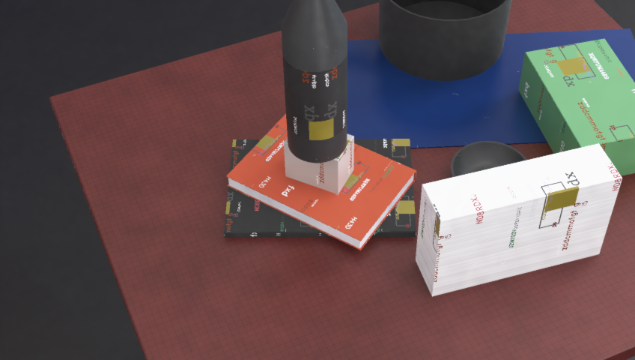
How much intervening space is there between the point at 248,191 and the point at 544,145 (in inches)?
16.55

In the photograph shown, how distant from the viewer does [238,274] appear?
1239 mm

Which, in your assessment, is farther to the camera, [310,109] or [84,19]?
[84,19]

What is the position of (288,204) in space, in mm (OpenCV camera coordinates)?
(-37, 32, 1276)

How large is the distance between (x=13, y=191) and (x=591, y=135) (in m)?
1.37

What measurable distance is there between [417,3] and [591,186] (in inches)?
22.30

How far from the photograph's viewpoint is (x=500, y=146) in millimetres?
1349

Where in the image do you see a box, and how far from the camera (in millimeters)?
[582,100], 1335 millimeters

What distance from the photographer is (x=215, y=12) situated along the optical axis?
2.61 metres

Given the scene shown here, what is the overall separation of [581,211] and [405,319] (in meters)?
0.25

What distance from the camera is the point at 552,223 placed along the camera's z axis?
1.17 metres

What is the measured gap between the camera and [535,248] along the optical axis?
3.935 ft

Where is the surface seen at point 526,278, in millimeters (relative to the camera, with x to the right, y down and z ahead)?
(260, 123, 1227)

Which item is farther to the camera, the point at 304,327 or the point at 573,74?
the point at 573,74

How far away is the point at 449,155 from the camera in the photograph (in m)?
1.37

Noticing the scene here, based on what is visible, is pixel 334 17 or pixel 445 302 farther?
pixel 445 302

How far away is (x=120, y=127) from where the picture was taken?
1424mm

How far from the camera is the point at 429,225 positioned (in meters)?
1.15
